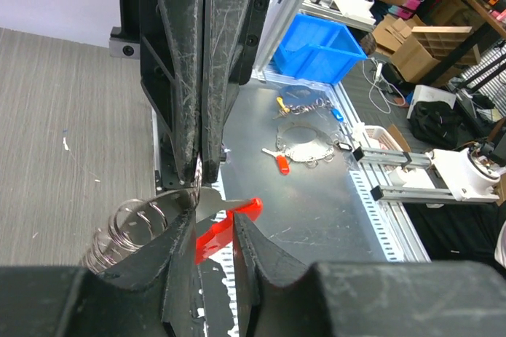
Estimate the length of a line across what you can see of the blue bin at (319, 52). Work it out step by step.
True span ≈ 18.5 cm
Edges: (314, 80), (329, 21)
Apparent span = √((329 - 314)² + (80 - 21)²) = 61 px
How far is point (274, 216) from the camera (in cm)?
60.1
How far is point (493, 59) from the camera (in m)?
2.978
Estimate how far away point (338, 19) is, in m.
1.202
